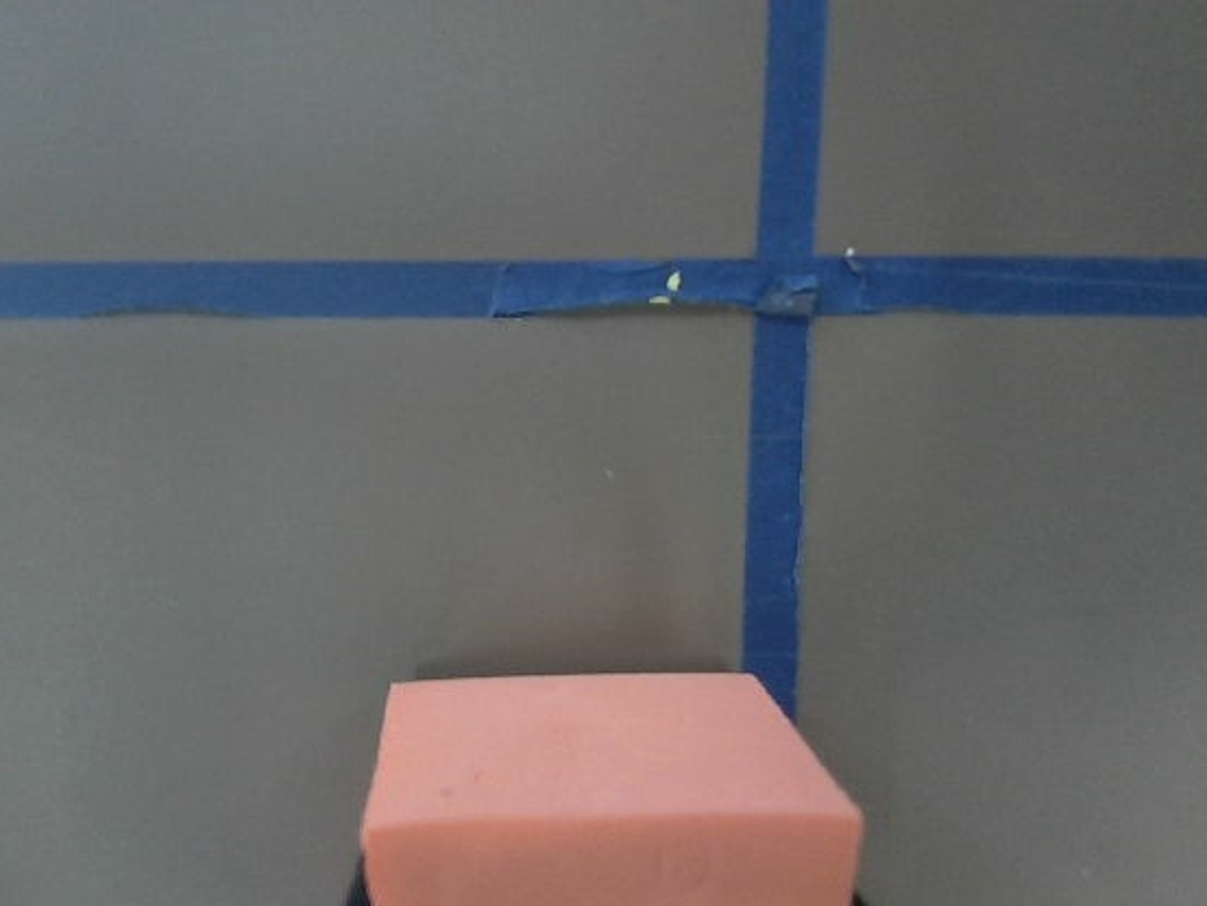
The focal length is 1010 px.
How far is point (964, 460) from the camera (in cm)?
17.6
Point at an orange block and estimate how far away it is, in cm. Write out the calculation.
Position in the image: (613, 859)
Endpoints: (367, 860), (855, 860)
Size in the image = 855 - 367 = 488 px
Physical size ≈ 5.7 cm
Depth = focal length × physical size / size in the image = 1010 × 5.7 / 488 = 11.8 cm
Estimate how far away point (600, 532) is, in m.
0.180
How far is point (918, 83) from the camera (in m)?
0.172
